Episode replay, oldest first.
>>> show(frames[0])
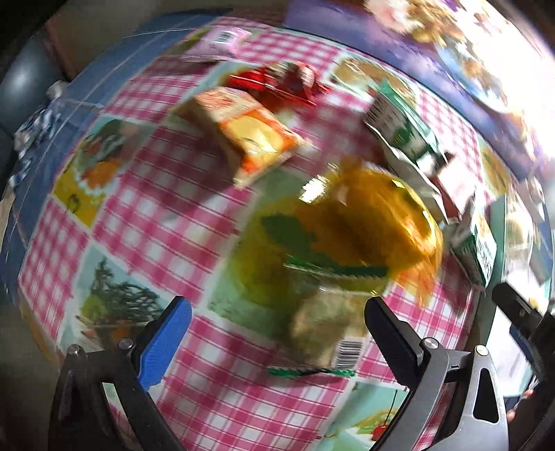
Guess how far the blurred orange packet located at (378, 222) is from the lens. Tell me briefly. Approximately 11.9 cm.
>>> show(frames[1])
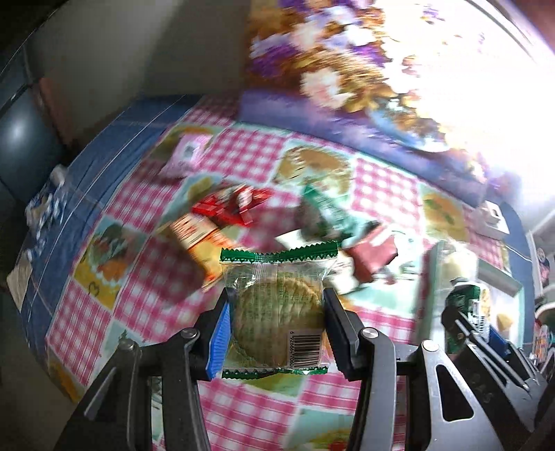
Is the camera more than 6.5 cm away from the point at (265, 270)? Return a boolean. true
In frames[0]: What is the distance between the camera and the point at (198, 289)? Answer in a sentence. It's about 13.6 cm away.
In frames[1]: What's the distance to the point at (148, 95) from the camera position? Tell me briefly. Roughly 46.9 cm from the viewpoint.
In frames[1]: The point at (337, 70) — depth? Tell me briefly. Somewhere near 25.2 cm.
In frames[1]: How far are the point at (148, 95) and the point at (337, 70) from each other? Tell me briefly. Around 57.6 cm.
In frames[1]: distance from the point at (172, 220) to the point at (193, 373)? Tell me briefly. Just about 25.1 cm.
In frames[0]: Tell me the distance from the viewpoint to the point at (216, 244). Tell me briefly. 14.4 cm from the camera.
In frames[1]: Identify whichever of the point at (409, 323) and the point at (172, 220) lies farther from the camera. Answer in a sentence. It would be the point at (172, 220).
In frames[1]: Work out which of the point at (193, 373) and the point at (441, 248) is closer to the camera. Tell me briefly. The point at (193, 373), I think.
